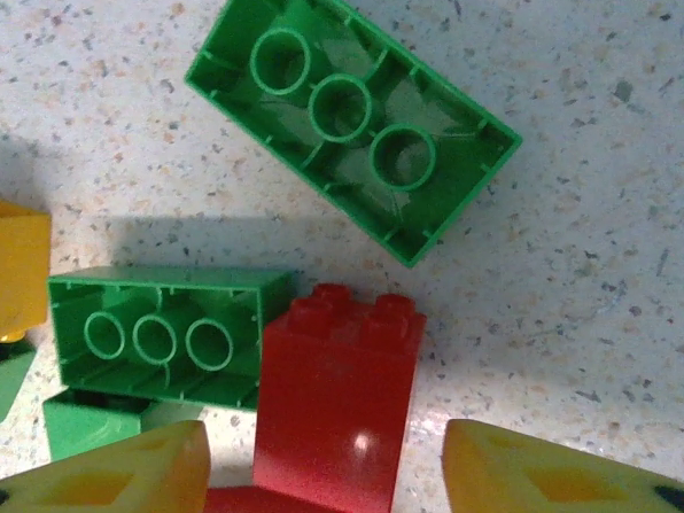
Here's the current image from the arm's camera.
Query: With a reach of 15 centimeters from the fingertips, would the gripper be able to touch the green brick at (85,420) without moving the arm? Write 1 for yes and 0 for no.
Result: 1
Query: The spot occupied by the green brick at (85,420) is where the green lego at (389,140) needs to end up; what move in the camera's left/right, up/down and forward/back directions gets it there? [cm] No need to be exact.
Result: 8 centimeters left, 7 centimeters down and 2 centimeters forward.
